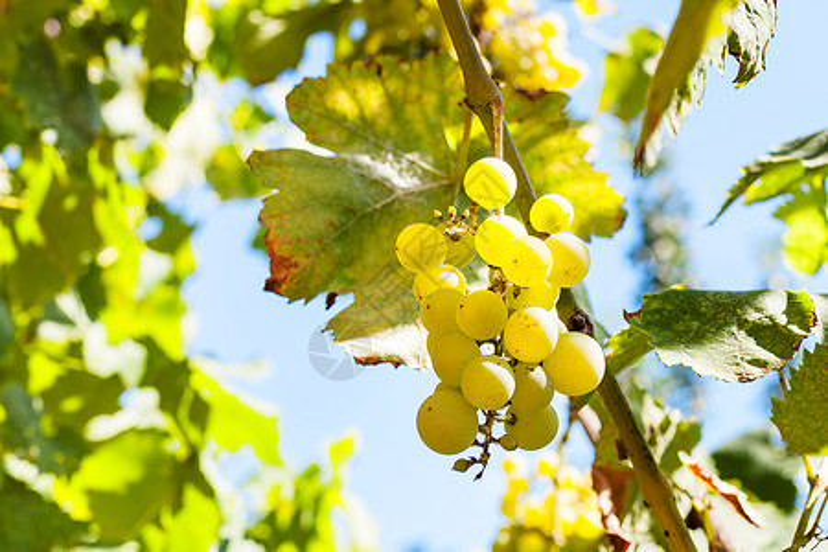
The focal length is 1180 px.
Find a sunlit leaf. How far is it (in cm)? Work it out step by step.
Position in the image: (727, 330)
Endpoints: (630, 322), (810, 330)
Apparent span = sqrt((810 - 630)^2 + (330 - 322)^2) = 180 px
Physical span: about 4.4 cm
Distance from the camera = focal length * physical span / apparent span = 1180 * 4.4 / 180 = 28.8 cm
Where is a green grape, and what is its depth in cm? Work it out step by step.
Position in the image: (575, 365)
Endpoints: (571, 396), (580, 333)
Apparent span = sqrt((580 - 571)^2 + (396 - 333)^2) = 64 px
Physical span: about 1.5 cm
Distance from the camera = focal length * physical span / apparent span = 1180 * 1.5 / 64 = 27.7 cm
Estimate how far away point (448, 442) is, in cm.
26.6
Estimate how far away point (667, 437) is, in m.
0.374
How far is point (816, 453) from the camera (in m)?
0.312
